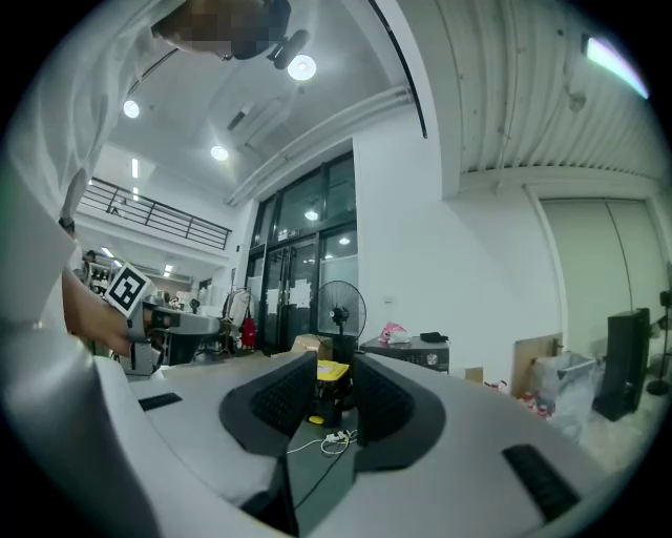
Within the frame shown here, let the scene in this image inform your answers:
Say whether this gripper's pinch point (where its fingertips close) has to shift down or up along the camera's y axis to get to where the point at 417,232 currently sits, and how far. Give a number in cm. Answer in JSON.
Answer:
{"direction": "up", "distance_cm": 51.1}

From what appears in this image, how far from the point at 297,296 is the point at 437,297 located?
2.379 m

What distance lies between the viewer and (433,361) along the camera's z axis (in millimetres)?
777

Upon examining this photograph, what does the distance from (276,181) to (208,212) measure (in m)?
2.825

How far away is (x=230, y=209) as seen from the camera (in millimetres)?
5239

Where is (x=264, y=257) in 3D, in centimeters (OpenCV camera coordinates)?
(-180.1, -31.7, 379.4)

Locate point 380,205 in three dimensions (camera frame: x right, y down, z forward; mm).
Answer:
(640, -929, 2126)

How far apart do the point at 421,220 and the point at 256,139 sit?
4.593 meters

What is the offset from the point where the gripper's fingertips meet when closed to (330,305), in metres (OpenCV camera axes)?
(-0.082, 0.516, 2.456)

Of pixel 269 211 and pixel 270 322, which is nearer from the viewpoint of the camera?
pixel 270 322

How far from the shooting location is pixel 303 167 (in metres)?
3.765

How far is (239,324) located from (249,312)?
0.329 meters

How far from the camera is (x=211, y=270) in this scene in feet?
17.274

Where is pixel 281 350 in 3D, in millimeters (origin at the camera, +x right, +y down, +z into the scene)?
(-1068, 1588, 2880)

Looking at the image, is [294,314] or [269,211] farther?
[269,211]

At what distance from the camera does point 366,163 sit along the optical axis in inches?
96.66

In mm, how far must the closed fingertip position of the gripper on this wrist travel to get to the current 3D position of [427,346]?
1072

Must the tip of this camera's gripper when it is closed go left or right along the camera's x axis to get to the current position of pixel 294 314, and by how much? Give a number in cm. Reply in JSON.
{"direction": "left", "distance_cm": 79.7}

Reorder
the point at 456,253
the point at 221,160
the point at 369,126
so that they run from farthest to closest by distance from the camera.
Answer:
the point at 221,160 > the point at 369,126 > the point at 456,253

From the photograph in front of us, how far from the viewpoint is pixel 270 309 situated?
3.384 m

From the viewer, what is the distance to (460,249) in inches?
57.86

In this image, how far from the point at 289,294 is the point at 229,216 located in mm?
4434

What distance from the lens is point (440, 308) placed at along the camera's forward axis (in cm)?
146.7

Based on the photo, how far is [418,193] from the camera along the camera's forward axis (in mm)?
1855

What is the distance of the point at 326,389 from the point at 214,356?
2.846 meters

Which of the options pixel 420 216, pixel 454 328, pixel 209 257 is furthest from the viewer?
pixel 209 257

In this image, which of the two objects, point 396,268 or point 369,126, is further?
point 369,126
